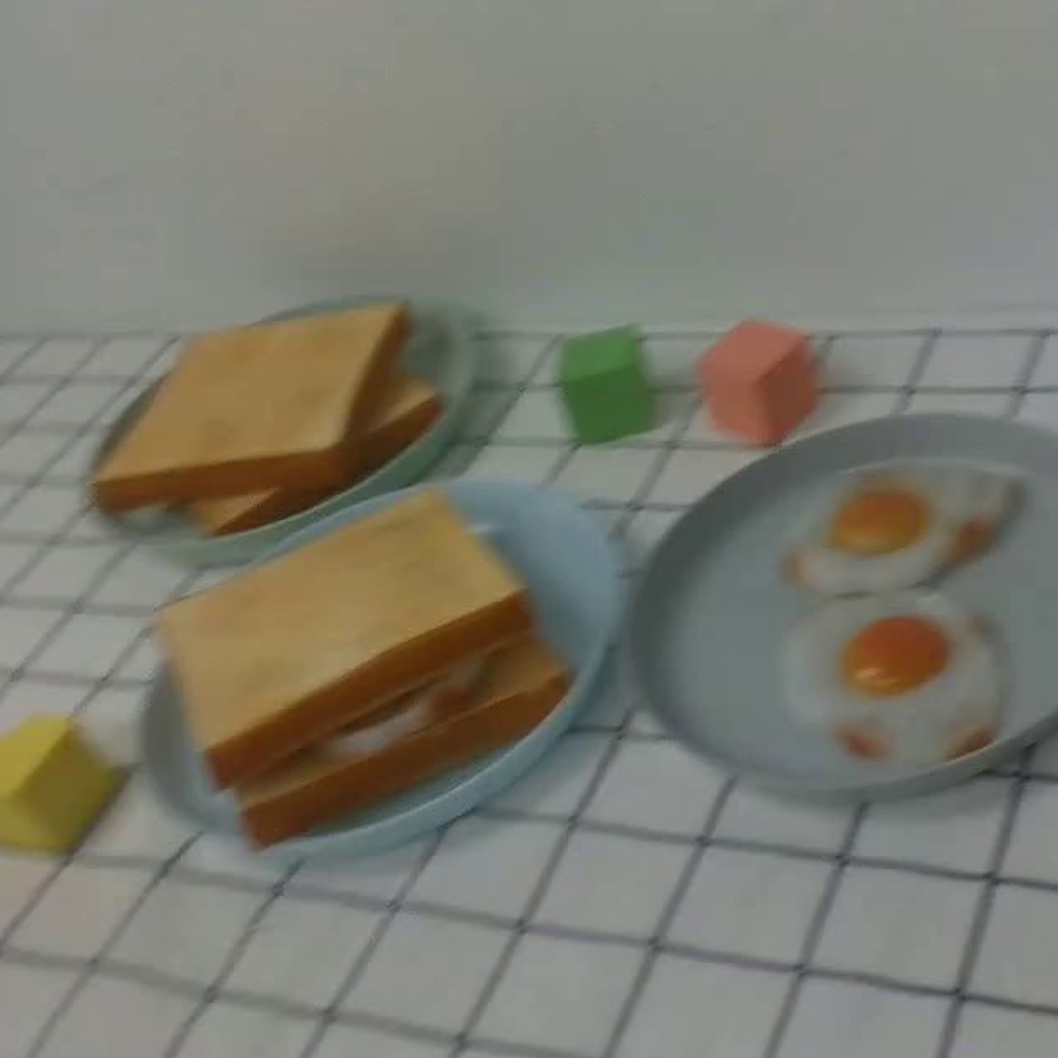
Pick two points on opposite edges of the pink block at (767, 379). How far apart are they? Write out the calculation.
Actual size ~ 4.8 cm
Endpoints: (704, 399), (814, 365)
Apparent size = sqrt((814 - 704)**2 + (399 - 365)**2) = 115 px
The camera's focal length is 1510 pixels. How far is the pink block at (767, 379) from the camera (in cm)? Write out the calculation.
Depth = focal length * actual size / apparent size = 1510 * 4.8 / 115 = 63.0 cm
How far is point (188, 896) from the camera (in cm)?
53.1
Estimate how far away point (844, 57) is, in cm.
61.3
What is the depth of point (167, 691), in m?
0.590
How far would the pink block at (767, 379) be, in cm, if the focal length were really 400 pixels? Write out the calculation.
Depth = focal length * actual size / apparent size = 400 * 4.8 / 115 = 16.7 cm
